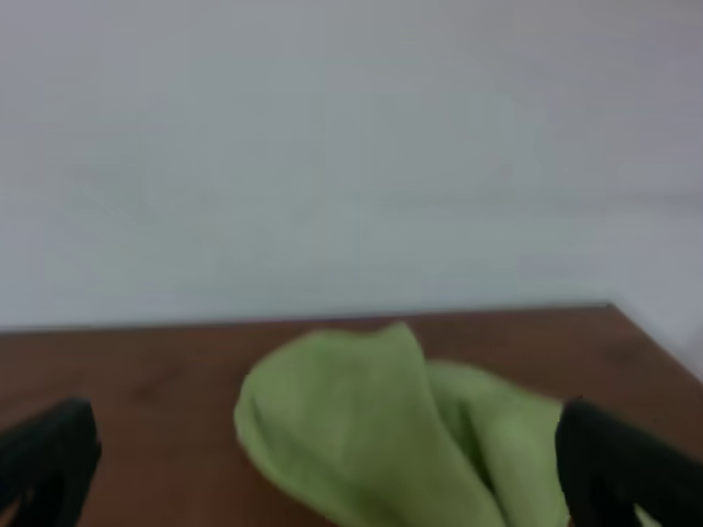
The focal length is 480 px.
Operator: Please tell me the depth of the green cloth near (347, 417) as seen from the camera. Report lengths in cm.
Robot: The depth is 34.6 cm.
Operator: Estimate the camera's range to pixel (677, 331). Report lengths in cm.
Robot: Depth: 67.4 cm.
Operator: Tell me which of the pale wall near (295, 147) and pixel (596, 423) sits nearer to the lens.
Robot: It looks like pixel (596, 423) is nearer.
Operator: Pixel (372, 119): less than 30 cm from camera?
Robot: No.
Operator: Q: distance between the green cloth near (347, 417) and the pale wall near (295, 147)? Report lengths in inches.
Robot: About 9.4 in.
